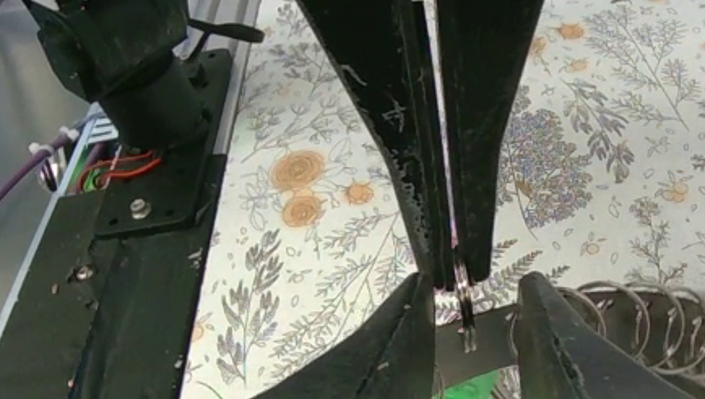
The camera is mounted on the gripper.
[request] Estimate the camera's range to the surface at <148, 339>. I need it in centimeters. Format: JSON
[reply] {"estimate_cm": 44.3}
